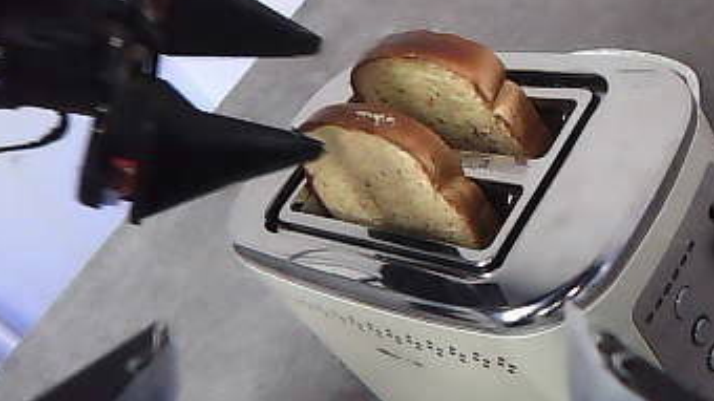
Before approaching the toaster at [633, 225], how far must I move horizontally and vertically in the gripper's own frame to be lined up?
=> Go 10.3 centimetres to the right and 8.7 centimetres down.
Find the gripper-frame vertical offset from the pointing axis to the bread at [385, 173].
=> The up/down offset of the bread at [385, 173] from the tool axis, in the gripper's frame, is 9.1 centimetres down.
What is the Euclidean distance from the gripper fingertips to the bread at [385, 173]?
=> Around 31.0 centimetres, I'd say.
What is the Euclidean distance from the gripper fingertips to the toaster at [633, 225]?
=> Around 26.5 centimetres, I'd say.
